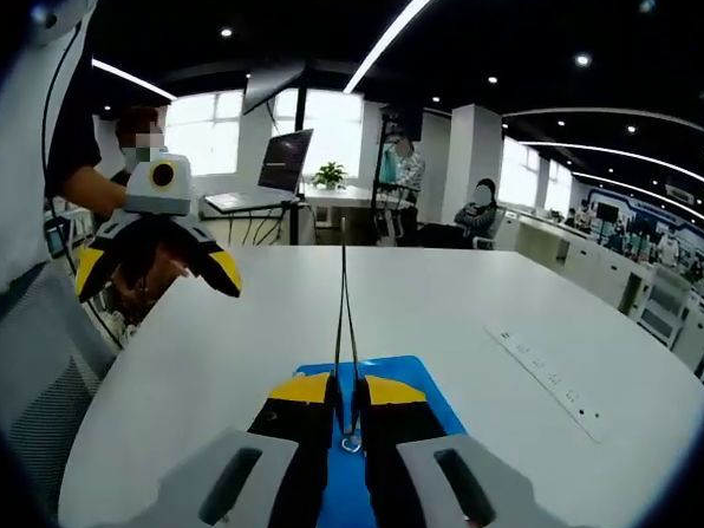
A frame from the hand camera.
Q: Identify the one closer to the camera: the surface at <197, 117> or the surface at <542, 312>.
(a) the surface at <542, 312>
(b) the surface at <197, 117>
A: a
Q: Tell me the depth offset from the surface at <460, 135> to the surface at <529, 208>.
(a) 281 centimetres
(b) 144 centimetres
(c) 74 centimetres
A: c
Q: Find the depth of the surface at <488, 137>.
(a) 227 centimetres
(b) 337 centimetres
A: b
Q: Taking the surface at <349, 60> as the reference, how far behind it is the surface at <204, 118> in depth?
(a) 43 centimetres
(b) 69 centimetres
A: b
Q: What is the true 3D distance from the surface at <204, 118> to the surface at <488, 137>?
(a) 298 centimetres
(b) 497 centimetres
A: b
Q: What is the direct line distance between the surface at <460, 135> and the surface at <529, 208>?
(a) 128 centimetres
(b) 237 centimetres
(c) 37 centimetres
(d) 69 centimetres
A: b
Q: Distance, the surface at <349, 60> to the surface at <197, 117>?
(a) 608 centimetres
(b) 1310 centimetres
(c) 283 centimetres
A: c
